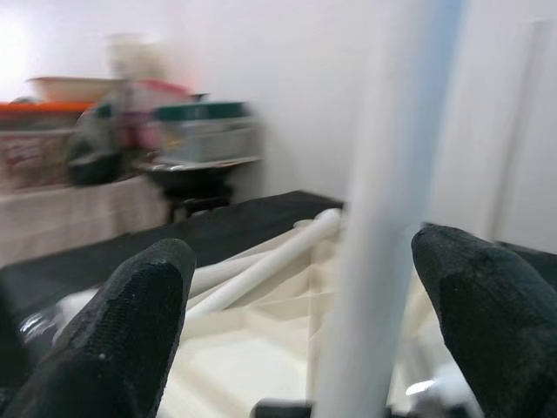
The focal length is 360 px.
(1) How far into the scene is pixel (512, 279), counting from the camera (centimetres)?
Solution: 6.6 cm, roughly.
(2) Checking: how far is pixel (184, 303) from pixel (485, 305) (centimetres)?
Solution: Approximately 6.9 cm.
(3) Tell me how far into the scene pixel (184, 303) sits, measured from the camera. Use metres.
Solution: It's about 0.091 m away.
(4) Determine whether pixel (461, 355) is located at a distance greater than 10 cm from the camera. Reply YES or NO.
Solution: NO
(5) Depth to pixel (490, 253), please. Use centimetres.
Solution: It's roughly 7.3 cm from the lens.
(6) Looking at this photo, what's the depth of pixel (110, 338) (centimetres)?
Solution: Around 6.1 cm.
